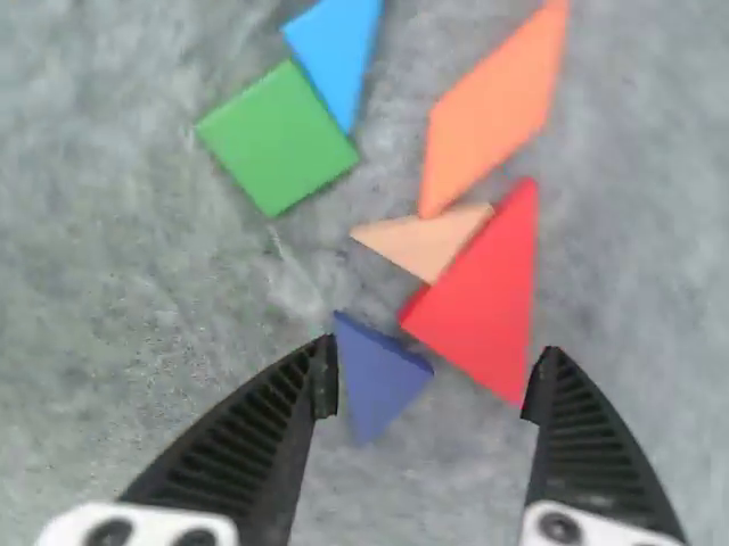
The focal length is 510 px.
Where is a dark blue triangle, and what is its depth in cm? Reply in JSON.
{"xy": [385, 375], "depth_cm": 20.2}
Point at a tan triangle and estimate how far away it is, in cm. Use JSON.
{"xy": [422, 245], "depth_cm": 17.9}
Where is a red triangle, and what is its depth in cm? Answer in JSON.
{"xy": [472, 317], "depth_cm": 19.3}
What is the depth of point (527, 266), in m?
0.185
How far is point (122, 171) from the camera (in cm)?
16.3
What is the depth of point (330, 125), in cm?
15.2
